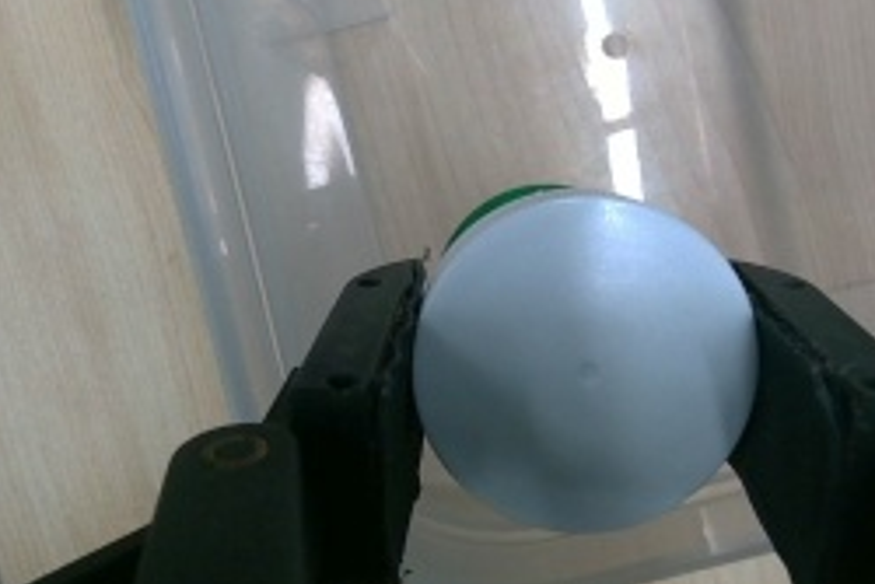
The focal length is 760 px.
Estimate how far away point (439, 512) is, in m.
0.195
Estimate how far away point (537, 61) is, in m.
0.186
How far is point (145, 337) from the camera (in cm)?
19.0
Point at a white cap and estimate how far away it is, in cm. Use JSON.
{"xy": [582, 361], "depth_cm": 8.5}
